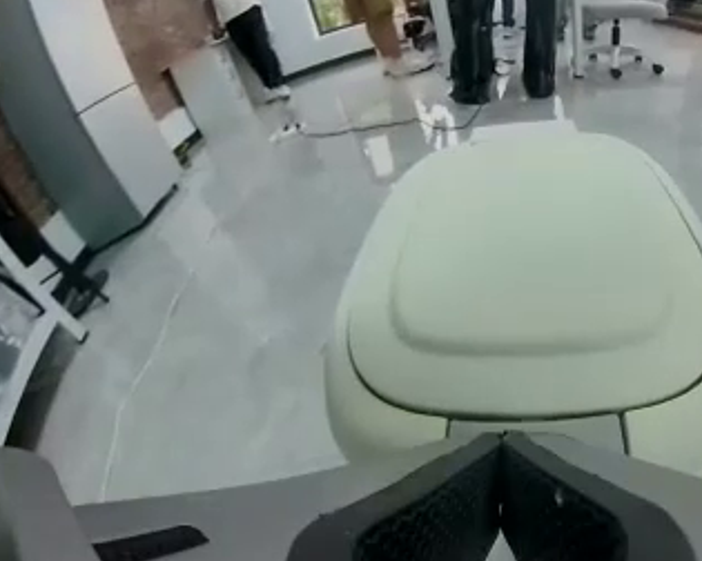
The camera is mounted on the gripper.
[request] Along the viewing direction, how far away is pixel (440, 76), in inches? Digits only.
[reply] 80.4
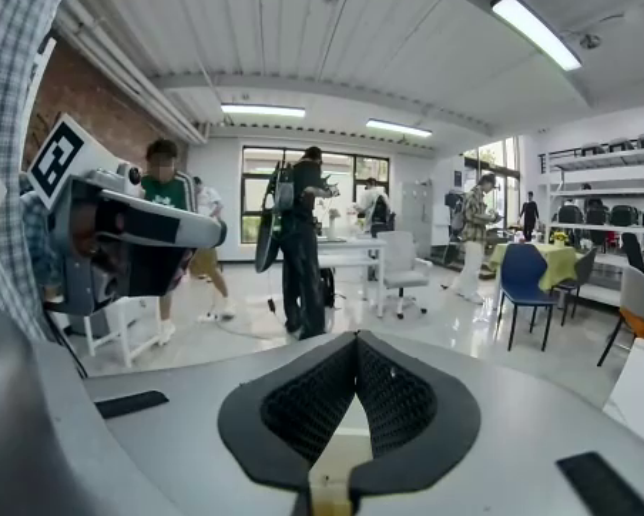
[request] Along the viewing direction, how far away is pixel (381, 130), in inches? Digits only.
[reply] 153.5
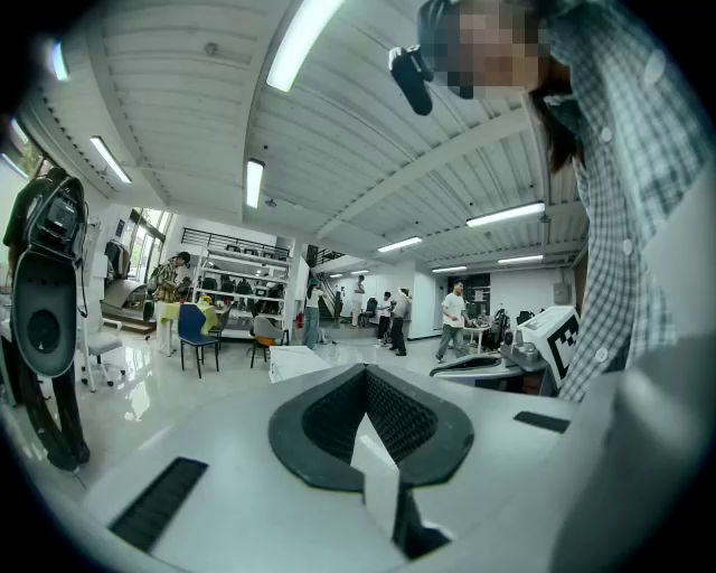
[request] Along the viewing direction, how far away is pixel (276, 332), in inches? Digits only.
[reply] 80.5
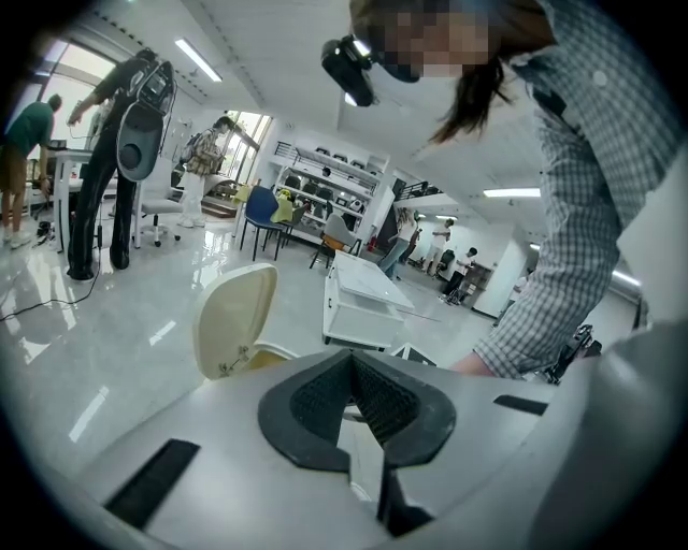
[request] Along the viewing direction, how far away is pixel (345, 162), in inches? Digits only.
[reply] 111.2
